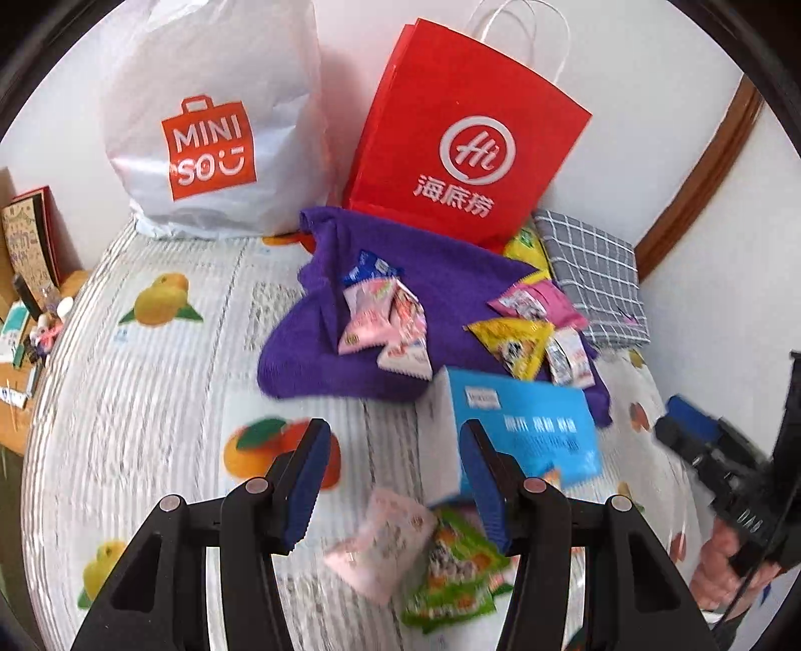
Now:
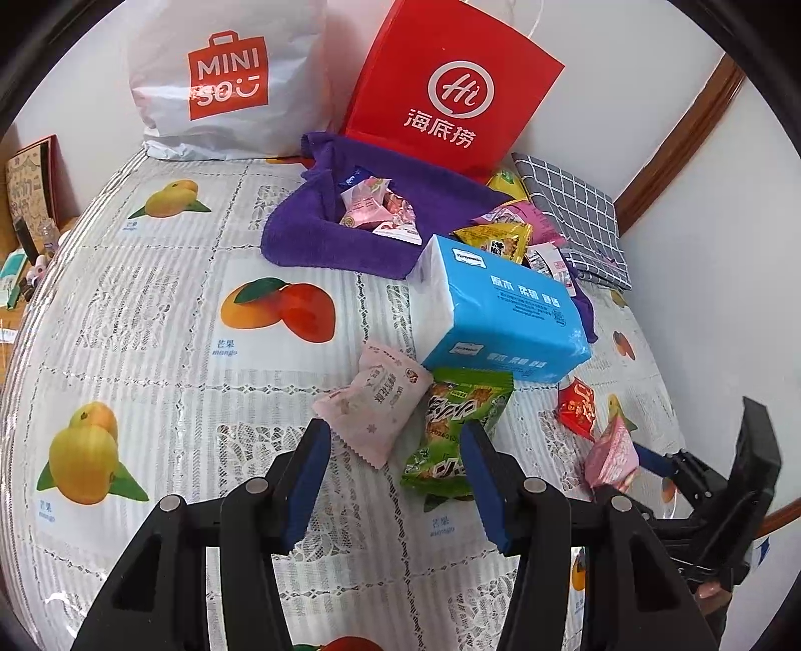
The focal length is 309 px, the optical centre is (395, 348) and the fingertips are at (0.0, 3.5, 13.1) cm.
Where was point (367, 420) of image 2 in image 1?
[373, 572]
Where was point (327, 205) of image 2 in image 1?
[327, 322]
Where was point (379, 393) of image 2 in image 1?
[385, 550]
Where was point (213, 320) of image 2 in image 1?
[216, 469]
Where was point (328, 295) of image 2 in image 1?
[332, 432]
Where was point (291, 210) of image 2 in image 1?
[288, 336]
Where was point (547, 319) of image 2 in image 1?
[561, 453]
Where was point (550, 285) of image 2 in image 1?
[566, 400]
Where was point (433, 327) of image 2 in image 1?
[440, 478]
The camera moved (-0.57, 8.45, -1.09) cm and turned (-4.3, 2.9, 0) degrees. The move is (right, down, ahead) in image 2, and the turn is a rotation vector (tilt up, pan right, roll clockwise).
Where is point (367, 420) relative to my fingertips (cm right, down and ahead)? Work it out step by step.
Match in image 1: (373, 572)
Lens distortion: too large to triangulate
Estimated depth ≈ 17.2 cm
Right of the camera = (x − centre x) × depth / focal length = (367 − 395) × 17.2 / 309 = -1.6 cm
Down from the camera = (y − centre y) × depth / focal length = (420 − 348) × 17.2 / 309 = 4.0 cm
From the fingertips = (right, down, depth) − fingertips = (-1.6, 4.0, 17.2) − (0.0, 3.5, 13.1) = (-1.6, 0.5, 4.1) cm
Between the fingers? no
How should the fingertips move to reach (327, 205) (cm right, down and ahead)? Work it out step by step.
Match in image 1: (327, 322)
Lens distortion: too large to triangulate
Estimated depth ≈ 24.1 cm
Right of the camera ≈ -5.9 cm
Down from the camera ≈ -12.3 cm
From the fingertips = (right, down, depth) − fingertips = (-5.9, -12.3, 24.1) − (0.0, 3.5, 13.1) = (-5.9, -15.8, 11.0) cm
Between the fingers? no
